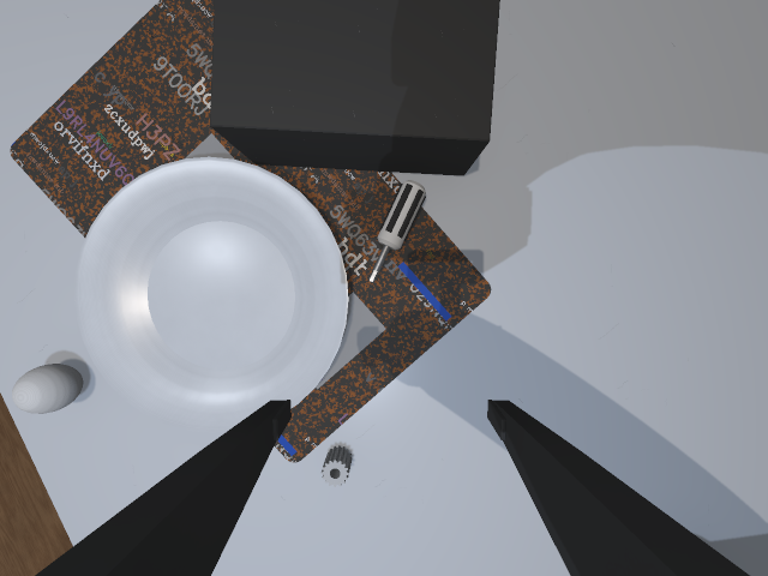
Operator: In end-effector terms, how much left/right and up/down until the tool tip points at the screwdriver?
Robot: Right 0.8cm, up 8.9cm
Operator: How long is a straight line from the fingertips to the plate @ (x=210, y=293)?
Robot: 21.3cm
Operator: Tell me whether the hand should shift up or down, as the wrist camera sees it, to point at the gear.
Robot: Down
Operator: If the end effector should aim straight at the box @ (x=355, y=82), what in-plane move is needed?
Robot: Left 2.1cm, up 17.1cm
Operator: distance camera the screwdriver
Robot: 23.8cm
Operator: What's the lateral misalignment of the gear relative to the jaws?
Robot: Left 4.1cm
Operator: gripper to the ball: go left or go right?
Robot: Left
